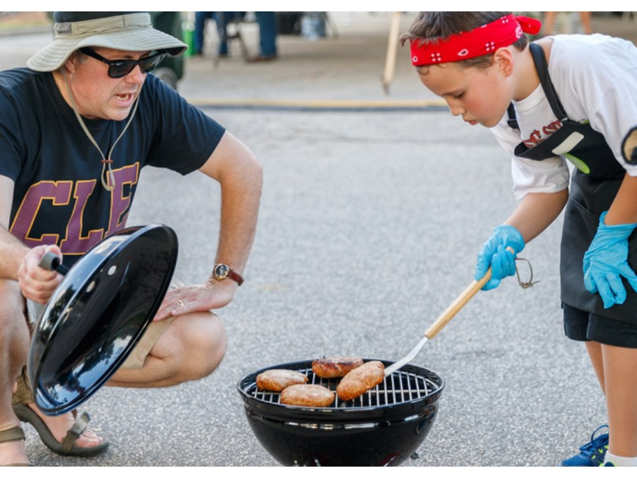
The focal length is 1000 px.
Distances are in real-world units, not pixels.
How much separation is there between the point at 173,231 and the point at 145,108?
2.14ft

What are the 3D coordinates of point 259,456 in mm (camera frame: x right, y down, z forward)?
(-176, 649, 2992)

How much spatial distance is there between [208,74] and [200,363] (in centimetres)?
994

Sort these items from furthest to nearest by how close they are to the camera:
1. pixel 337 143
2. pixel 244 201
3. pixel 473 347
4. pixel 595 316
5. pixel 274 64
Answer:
pixel 274 64, pixel 337 143, pixel 473 347, pixel 244 201, pixel 595 316

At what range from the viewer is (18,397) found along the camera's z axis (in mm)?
3034

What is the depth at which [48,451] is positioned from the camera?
3.04 m

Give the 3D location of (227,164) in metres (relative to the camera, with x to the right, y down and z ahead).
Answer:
(-0.28, -0.23, 3.06)

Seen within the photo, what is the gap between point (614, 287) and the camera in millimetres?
2505

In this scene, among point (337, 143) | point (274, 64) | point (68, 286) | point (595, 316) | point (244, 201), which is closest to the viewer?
point (68, 286)

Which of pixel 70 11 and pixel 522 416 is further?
pixel 522 416

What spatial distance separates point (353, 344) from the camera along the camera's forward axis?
13.1 ft

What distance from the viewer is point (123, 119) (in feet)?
9.47

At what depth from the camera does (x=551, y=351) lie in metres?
3.81

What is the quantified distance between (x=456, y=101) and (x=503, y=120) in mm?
319

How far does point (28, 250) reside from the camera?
247cm

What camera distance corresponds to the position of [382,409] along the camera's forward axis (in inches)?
90.8

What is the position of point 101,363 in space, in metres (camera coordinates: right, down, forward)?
(-0.57, 0.32, 2.60)

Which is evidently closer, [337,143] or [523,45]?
[523,45]

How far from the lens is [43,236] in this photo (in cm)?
283

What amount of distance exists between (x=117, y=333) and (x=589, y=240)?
1.29m

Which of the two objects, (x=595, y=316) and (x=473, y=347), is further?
(x=473, y=347)

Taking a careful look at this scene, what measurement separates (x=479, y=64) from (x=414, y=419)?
87 centimetres

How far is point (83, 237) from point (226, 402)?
853 mm
